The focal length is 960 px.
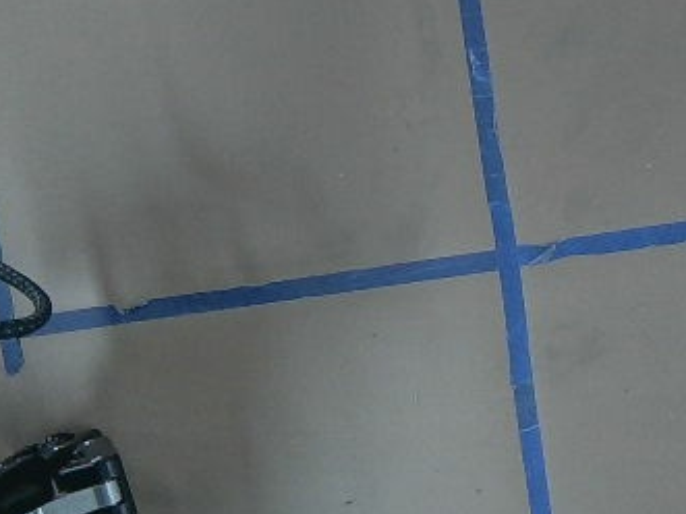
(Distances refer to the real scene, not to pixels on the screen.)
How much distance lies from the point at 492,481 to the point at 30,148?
274mm

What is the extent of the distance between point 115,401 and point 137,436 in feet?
0.068

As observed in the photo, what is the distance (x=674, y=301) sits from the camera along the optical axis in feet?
1.466

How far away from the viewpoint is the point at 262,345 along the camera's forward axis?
0.472 metres

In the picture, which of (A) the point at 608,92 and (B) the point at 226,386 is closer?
(A) the point at 608,92

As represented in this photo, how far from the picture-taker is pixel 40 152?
1.556 ft

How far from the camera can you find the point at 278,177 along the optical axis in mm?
462

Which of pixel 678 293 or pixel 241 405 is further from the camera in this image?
pixel 241 405

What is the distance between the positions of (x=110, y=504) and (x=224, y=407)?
7.8 cm

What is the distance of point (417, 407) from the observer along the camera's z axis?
467 millimetres

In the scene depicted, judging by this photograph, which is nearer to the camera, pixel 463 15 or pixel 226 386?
pixel 463 15

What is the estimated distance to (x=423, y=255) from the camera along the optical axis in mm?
459

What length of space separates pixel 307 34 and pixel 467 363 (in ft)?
0.566

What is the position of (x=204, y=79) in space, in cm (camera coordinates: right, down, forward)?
(-6.4, -8.3, 46.1)

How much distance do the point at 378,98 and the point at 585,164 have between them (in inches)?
4.00

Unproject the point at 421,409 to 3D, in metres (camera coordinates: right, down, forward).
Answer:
(0.038, 0.074, 0.467)

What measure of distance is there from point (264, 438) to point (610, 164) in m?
0.213

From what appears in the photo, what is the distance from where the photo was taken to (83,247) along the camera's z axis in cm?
47.7

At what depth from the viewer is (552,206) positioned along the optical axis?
449mm

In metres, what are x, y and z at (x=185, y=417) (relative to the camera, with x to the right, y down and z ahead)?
(-0.077, 0.079, 0.481)

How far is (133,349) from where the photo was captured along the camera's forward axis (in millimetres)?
480
